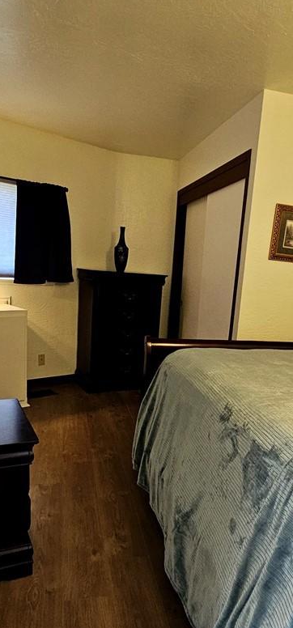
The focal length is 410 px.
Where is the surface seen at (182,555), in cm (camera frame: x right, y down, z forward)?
(12, 82, 128)

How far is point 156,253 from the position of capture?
4294mm

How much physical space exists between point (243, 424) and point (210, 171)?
2.66m

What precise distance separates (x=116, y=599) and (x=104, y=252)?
3.23 m

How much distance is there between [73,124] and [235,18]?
6.09ft

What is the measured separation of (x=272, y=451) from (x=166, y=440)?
790 mm

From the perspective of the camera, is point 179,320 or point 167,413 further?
point 179,320

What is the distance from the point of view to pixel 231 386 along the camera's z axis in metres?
1.34

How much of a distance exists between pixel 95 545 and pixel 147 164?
353cm

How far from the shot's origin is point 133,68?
2416 millimetres

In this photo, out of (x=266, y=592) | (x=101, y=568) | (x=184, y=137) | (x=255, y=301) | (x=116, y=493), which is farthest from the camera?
(x=184, y=137)

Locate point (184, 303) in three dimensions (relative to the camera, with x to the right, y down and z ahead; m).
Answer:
(0.39, -0.08, 4.08)

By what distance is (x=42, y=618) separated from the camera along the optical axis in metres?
1.25

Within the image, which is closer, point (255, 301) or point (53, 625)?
point (53, 625)

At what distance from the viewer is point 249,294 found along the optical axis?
8.51ft

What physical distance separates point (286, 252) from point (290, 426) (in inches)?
72.3

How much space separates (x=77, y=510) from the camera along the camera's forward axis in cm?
188

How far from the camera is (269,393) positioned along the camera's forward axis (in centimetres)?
127

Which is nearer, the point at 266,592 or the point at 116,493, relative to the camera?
the point at 266,592

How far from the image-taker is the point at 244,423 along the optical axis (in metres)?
1.11

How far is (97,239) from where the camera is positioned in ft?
13.4

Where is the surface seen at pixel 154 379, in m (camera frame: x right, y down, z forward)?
(0.05, 0.33, 1.98)

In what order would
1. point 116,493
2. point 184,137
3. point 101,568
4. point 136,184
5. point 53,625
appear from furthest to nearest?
point 136,184, point 184,137, point 116,493, point 101,568, point 53,625
